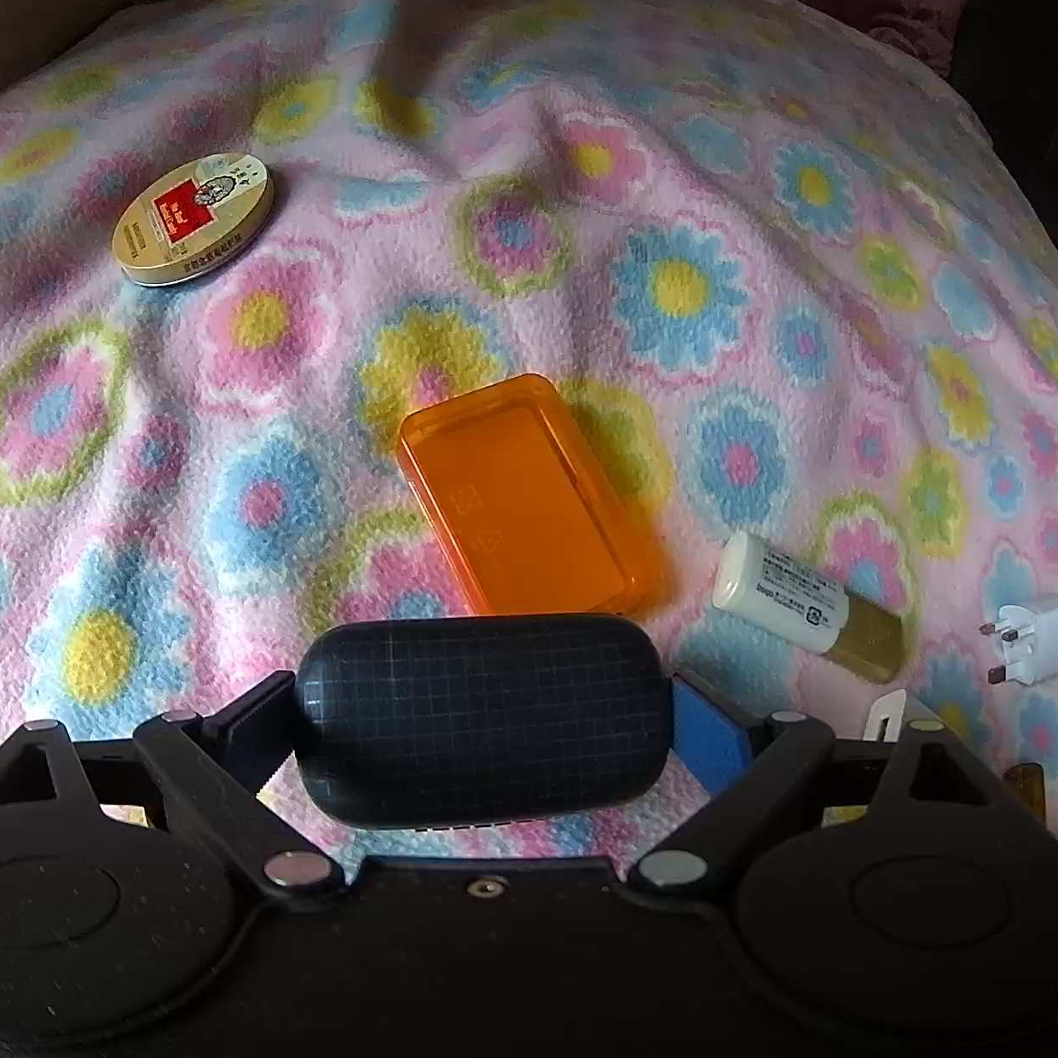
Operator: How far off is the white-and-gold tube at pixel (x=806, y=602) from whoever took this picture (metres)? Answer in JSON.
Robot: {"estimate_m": 0.200}
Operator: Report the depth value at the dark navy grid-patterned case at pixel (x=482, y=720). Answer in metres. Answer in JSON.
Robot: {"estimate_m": 0.122}
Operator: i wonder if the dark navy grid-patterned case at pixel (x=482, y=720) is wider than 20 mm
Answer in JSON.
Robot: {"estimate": true}
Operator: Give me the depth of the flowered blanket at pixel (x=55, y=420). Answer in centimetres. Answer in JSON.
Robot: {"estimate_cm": 19.4}
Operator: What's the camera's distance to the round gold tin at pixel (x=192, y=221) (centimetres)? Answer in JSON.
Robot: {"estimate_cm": 21.3}
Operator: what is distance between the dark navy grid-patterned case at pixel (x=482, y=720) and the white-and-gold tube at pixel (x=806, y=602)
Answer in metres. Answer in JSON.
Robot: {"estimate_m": 0.136}
